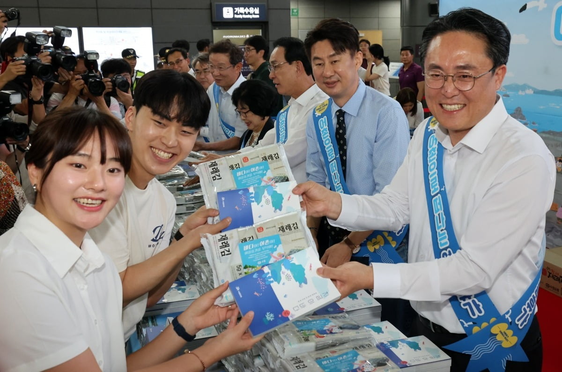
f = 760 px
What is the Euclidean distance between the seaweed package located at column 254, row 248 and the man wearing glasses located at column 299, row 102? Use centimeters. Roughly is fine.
approx. 120 centimeters
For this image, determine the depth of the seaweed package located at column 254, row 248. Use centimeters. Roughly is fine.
approx. 181 centimeters
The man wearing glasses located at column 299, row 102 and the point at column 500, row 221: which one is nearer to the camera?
the point at column 500, row 221
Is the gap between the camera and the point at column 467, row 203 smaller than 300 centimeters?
yep
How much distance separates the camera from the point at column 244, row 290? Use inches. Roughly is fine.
approx. 69 inches
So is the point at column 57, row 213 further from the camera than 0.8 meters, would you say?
yep
